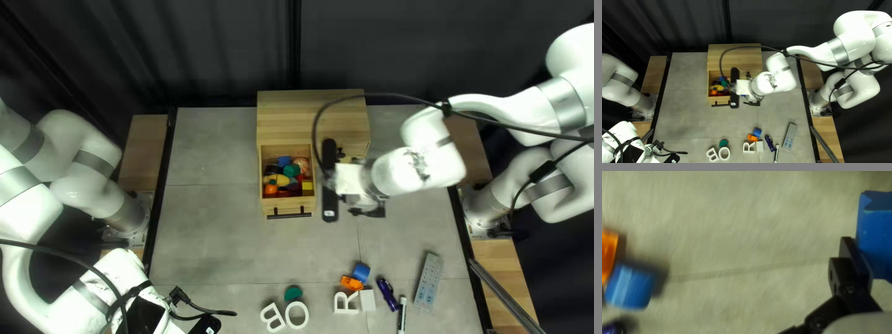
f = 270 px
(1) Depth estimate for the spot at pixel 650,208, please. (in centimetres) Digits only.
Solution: 31
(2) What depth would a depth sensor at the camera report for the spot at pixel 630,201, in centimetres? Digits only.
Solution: 31
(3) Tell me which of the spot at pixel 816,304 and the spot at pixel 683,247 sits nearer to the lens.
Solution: spot at pixel 683,247
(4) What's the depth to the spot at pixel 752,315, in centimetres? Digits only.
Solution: 37
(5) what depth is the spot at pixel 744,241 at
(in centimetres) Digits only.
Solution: 34
